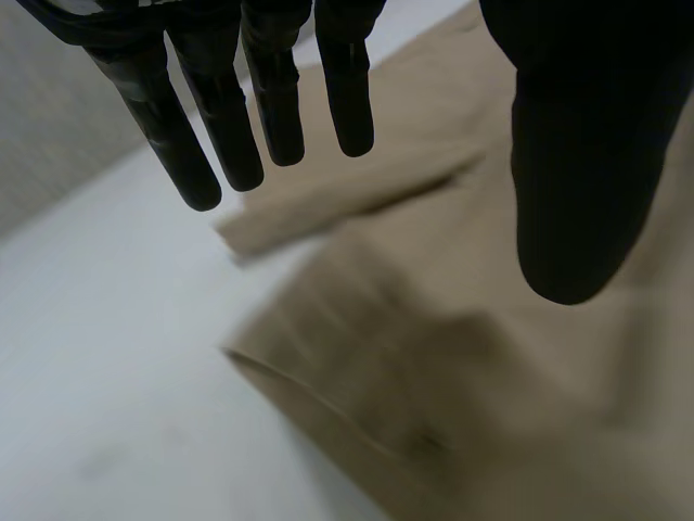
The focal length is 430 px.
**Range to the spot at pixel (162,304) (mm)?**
399 mm

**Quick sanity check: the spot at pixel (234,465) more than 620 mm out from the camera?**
No

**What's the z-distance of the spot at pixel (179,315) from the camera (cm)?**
38.2 cm

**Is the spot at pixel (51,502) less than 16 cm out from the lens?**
No

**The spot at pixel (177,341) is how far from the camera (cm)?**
36.0 cm

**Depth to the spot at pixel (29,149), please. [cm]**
61.8 cm

